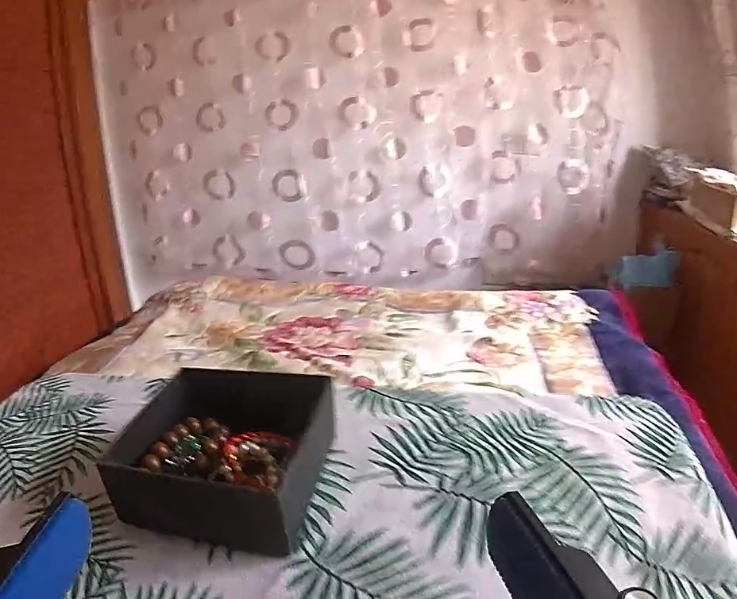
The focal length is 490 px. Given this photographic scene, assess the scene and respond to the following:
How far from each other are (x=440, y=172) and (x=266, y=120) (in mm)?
795

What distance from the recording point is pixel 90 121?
191.2 cm

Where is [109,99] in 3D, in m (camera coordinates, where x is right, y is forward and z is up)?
(-1.228, 2.043, 1.041)

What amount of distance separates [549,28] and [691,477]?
2.060 metres

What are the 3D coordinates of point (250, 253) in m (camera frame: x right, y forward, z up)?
(-0.553, 2.275, 0.226)

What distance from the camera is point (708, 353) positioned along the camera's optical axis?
55.81 inches

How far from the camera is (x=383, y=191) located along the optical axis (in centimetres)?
213.5

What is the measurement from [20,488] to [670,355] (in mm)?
2041

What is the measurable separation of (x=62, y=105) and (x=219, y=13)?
1.089 meters

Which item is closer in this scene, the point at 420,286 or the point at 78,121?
the point at 78,121

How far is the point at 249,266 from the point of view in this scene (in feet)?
7.536

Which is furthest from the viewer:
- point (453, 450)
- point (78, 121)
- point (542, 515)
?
point (78, 121)

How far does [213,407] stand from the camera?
1.227ft

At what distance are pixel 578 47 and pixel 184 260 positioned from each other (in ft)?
6.962

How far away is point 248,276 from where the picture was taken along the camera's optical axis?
2.313 meters

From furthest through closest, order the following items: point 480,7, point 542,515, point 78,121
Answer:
point 480,7
point 78,121
point 542,515

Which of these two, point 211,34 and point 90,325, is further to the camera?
point 211,34

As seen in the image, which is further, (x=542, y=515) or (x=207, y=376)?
(x=207, y=376)

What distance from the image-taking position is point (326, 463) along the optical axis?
35.0 centimetres

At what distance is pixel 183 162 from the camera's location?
7.044ft

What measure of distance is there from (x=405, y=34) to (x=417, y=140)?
47.7 cm

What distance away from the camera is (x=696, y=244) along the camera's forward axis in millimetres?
1530

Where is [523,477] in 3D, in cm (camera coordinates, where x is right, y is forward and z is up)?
(11.6, 32.6, -12.3)
